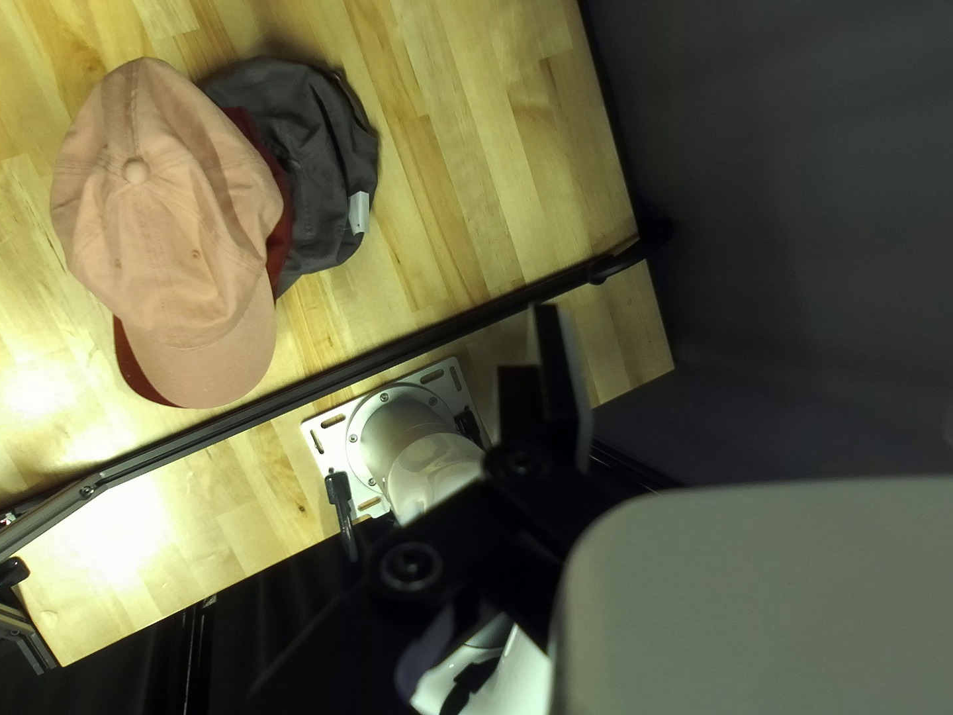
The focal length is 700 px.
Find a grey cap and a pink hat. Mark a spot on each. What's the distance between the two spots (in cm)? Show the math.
Grey cap: at (296, 98), depth: about 61.3 cm
Pink hat: at (164, 187), depth: about 52.2 cm
Difference in the image plane: about 12.8 cm
Depth difference = 61.3 - 52.2 = 9.1 cm
Total distance = sqrt(difference in the image plane^2 + depth difference^2) = sqrt(12.8^2 + 9.1^2) = 15.7 cm
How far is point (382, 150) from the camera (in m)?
0.701
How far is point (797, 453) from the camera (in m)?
0.734
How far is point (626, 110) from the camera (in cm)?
75.0
